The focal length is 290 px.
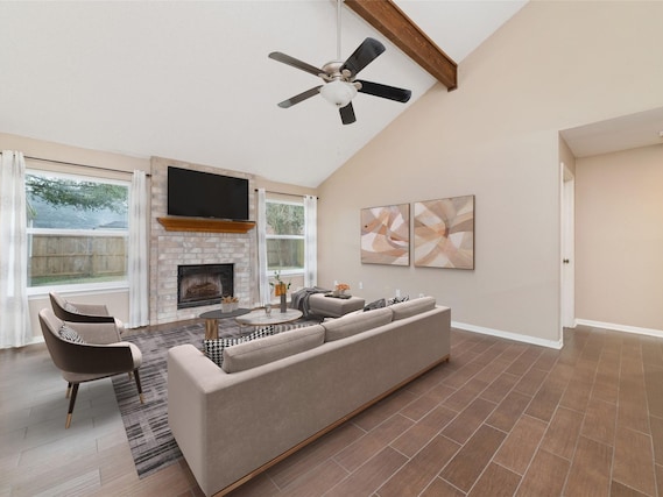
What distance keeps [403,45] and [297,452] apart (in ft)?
15.2

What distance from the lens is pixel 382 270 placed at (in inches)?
226

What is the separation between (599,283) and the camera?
14.2 feet

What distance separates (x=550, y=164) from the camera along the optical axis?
3628 millimetres

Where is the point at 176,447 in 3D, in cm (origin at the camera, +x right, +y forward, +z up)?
(-104, 198, -134)

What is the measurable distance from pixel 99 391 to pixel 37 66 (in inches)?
139

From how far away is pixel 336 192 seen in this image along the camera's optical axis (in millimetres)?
6842

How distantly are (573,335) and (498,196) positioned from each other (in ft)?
7.64

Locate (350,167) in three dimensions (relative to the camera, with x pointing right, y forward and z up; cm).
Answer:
(45, 652, 186)

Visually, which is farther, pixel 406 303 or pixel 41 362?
pixel 41 362

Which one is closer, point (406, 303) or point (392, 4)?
point (406, 303)

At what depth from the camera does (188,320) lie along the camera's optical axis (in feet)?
17.1

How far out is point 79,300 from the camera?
447cm

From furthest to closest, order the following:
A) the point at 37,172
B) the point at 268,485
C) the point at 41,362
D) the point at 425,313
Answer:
the point at 37,172 → the point at 41,362 → the point at 425,313 → the point at 268,485

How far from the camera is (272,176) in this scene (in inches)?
252

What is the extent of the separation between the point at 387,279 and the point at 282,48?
4147 mm

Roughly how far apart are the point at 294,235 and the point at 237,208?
166 centimetres

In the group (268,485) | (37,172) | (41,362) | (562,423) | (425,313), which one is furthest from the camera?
(37,172)

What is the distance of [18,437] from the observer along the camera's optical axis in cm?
213

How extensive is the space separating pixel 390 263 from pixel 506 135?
281 cm

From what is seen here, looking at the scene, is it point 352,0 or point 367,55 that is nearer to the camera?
point 367,55

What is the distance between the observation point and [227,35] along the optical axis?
3.45 metres

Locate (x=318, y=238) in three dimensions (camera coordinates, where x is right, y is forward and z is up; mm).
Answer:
(-301, 7314, 266)
